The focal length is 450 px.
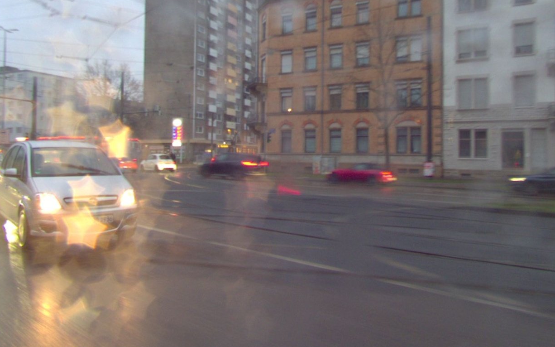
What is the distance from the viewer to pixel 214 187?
68.3ft

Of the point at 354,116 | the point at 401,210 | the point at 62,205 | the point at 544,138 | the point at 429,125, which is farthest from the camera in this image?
the point at 354,116

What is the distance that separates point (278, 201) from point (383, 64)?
23.7 metres

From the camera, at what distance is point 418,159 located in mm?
34104

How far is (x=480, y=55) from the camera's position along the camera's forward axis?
121ft

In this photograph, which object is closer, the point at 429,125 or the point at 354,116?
the point at 429,125

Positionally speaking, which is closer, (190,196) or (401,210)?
(401,210)

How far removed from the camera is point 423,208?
13.5 metres

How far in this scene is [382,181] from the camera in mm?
23935

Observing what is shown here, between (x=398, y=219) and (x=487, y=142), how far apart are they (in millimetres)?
24519

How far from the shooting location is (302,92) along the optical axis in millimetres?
38899

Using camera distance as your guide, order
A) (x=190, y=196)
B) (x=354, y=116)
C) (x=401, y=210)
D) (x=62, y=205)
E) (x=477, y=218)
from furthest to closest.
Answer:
(x=354, y=116) → (x=190, y=196) → (x=401, y=210) → (x=477, y=218) → (x=62, y=205)

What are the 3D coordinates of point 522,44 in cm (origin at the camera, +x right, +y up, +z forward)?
(1694, 867, 3064)

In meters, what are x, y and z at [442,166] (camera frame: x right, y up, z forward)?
(12.13, 0.47, 33.34)

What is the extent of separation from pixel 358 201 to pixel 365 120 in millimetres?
21740

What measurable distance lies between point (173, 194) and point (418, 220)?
31.3ft

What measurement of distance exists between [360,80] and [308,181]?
11.5m

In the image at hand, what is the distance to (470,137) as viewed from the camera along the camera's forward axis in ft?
124

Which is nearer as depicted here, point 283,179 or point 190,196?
point 190,196

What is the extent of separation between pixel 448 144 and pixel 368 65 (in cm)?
885

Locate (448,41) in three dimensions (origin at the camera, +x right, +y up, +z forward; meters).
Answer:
(12.68, 9.50, 32.86)

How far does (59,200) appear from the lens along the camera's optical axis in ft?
23.9

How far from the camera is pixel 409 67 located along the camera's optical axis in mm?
34228
